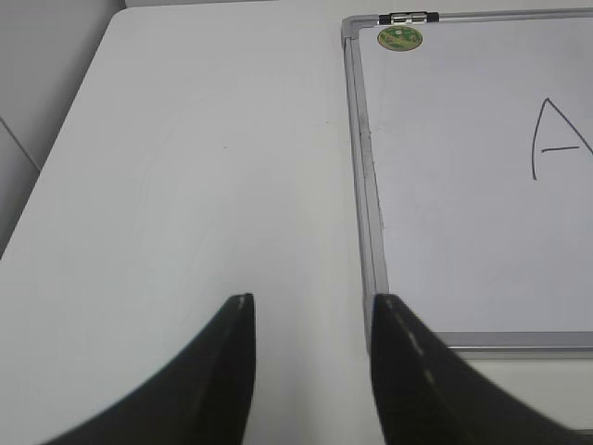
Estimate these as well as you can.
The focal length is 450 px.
The spot at <229, 244> and the spot at <508, 77>: which of them is farther from the lens? spot at <508, 77>
The spot at <501, 24> and the spot at <462, 110>: which of them is farther from the lens? spot at <501, 24>
Distance of the spot at <138, 119> from camera < 0.2 meters? Answer yes or no. No.
